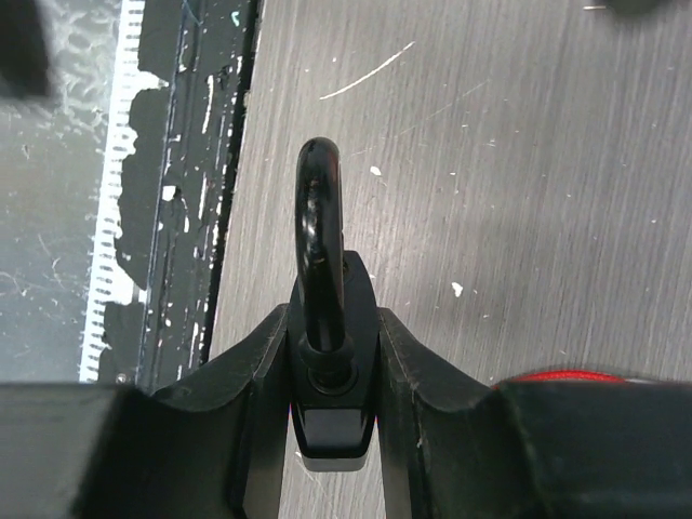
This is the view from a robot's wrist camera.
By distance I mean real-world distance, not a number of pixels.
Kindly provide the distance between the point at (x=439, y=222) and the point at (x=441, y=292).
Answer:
approx. 5.1 cm
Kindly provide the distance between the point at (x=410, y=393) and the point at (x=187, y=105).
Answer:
approx. 35.7 cm
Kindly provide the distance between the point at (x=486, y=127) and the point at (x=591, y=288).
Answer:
approx. 13.2 cm
